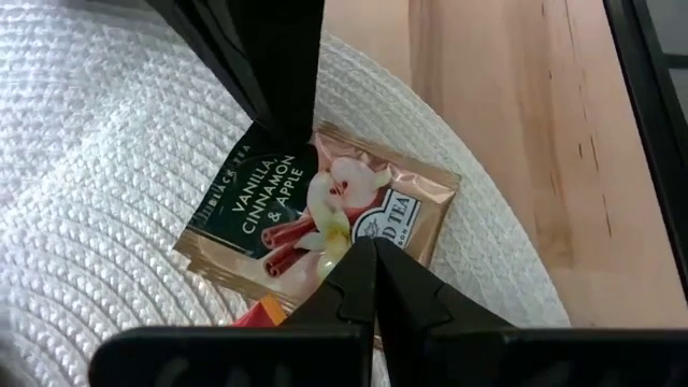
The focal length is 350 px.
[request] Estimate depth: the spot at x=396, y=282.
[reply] 7.7 cm
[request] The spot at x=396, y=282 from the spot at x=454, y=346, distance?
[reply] 2.8 cm
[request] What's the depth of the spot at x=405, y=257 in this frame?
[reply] 9.0 cm
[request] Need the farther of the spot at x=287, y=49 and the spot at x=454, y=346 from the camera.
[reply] The spot at x=287, y=49
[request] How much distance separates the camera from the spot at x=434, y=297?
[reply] 6.9 cm
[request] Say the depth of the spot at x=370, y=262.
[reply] 8.6 cm
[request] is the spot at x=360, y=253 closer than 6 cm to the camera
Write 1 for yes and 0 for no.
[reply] 0
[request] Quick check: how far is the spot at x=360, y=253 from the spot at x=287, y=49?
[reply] 5.4 cm
